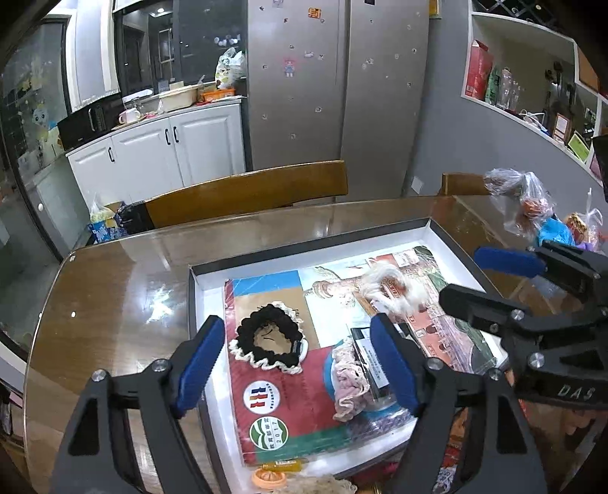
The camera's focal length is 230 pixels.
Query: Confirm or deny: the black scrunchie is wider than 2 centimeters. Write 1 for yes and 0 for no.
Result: 1
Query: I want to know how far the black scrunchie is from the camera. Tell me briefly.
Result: 19.7 centimeters from the camera.
